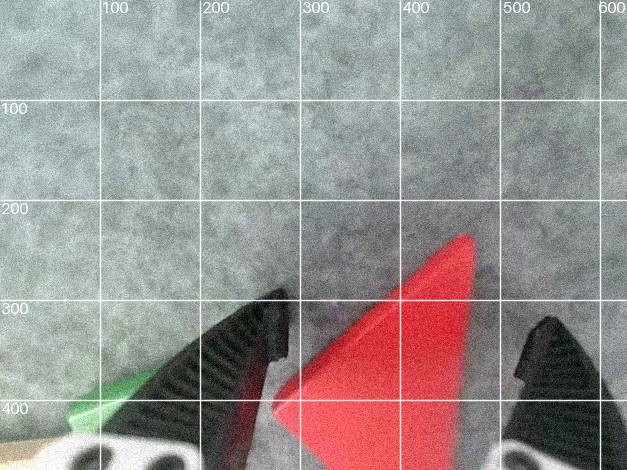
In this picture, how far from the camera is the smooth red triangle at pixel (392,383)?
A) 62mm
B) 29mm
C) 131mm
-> C) 131mm
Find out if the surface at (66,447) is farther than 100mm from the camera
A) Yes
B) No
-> B) No
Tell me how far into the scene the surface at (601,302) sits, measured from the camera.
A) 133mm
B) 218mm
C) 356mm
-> A) 133mm
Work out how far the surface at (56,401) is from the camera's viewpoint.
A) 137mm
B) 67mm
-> A) 137mm
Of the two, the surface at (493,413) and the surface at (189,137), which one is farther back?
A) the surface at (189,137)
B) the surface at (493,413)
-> B) the surface at (493,413)
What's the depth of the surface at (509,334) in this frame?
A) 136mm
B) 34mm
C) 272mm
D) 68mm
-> A) 136mm
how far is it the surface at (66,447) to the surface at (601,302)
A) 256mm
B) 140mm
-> B) 140mm
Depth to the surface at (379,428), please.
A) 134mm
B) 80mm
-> A) 134mm
